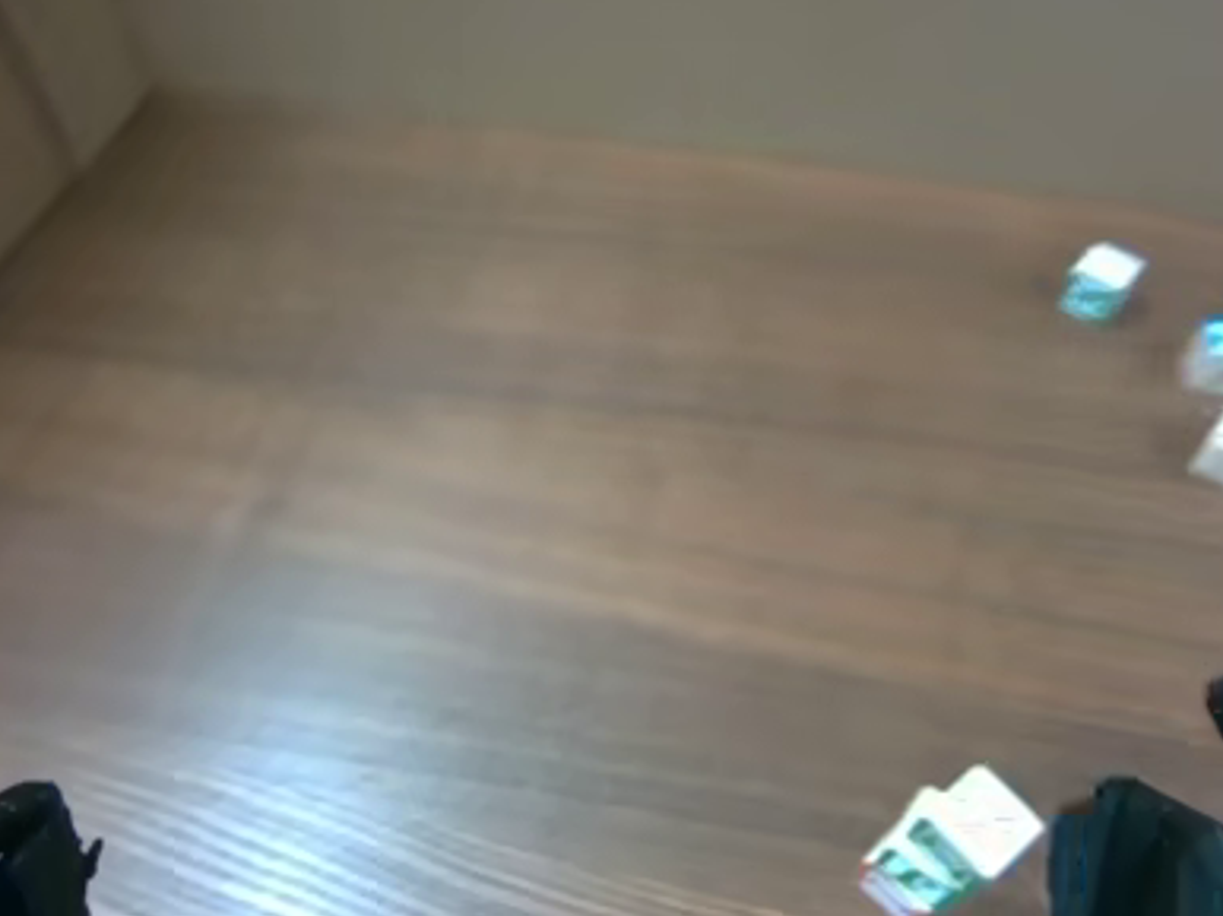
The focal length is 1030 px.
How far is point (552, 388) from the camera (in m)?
0.609
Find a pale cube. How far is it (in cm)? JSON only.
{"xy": [1104, 277], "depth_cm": 60.7}
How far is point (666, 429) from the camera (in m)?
0.587
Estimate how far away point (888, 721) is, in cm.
47.9
